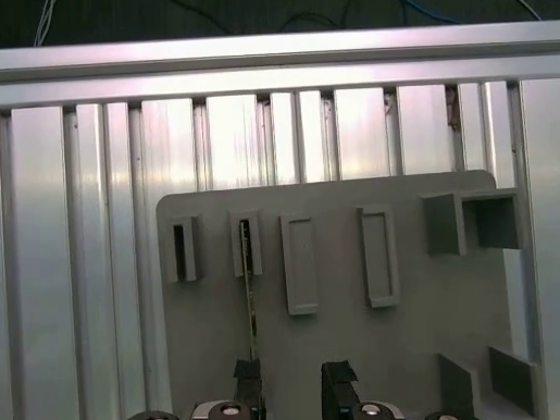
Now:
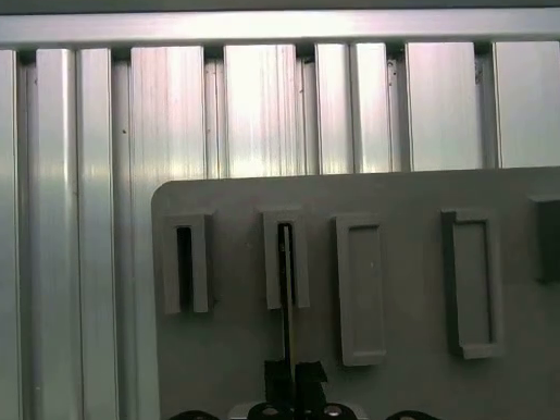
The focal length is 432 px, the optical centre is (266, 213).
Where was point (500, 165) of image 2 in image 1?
[403, 173]
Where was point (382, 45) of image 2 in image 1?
[317, 92]
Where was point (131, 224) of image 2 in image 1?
[145, 224]
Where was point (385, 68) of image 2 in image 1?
[321, 107]
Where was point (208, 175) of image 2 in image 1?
[198, 188]
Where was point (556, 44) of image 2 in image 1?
[441, 86]
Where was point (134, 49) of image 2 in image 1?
[143, 102]
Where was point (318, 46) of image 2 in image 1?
[272, 94]
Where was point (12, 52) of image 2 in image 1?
[59, 107]
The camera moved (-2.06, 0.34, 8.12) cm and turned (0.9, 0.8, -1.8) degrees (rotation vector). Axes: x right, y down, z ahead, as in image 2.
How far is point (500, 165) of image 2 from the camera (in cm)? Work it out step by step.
In image 1: (403, 173)
Lens distortion: small
With the camera's turn undone = (403, 173) rotated by (-0.9, -0.8, 1.8) degrees = (397, 184)
Shift in x = 397 - 500 = -103 px
Pixels from centre = 397 - 266 = 131 px
Depth = (focal length × move right - pixels from centre × move ahead) / shift = (432 × (-2.06) - 131 × 8.12) / (-103) = (-889.92 - 1063.72) / (-103) = -1953.64 / (-103) = 19.0 cm
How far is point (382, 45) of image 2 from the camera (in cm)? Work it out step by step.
In image 1: (317, 92)
Lens distortion: small
With the camera's turn undone = (317, 92) rotated by (-0.9, -0.8, 1.8) degrees = (314, 101)
Shift in x = 314 - 382 = -68 px
Pixels from centre = 314 - 266 = 48 px
Depth = (focal length × move right - pixels from centre × move ahead) / shift = (432 × (-2.06) - 48 × 8.12) / (-68) = (-889.92 - 389.76) / (-68) = -1279.68 / (-68) = 18.8 cm
